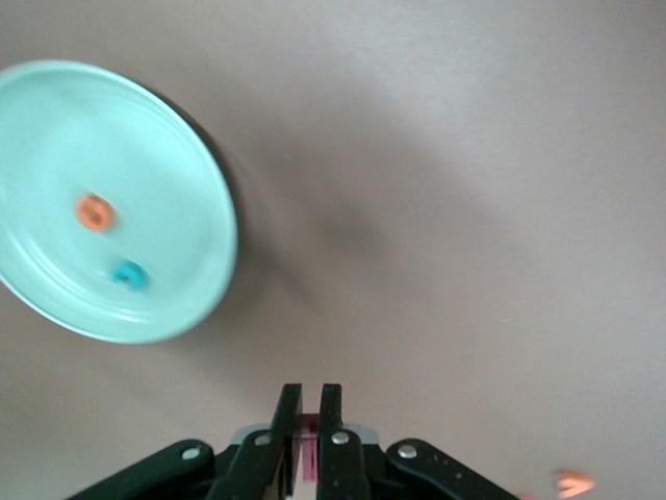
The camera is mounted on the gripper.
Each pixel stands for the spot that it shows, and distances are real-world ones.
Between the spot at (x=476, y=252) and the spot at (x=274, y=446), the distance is 0.217 meters.
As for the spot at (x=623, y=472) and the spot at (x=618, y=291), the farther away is the spot at (x=623, y=472).
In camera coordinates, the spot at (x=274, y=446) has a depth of 0.114 meters.
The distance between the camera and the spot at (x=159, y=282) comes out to 0.312 meters.
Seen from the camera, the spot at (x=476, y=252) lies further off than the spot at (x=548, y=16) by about 0.056 meters.
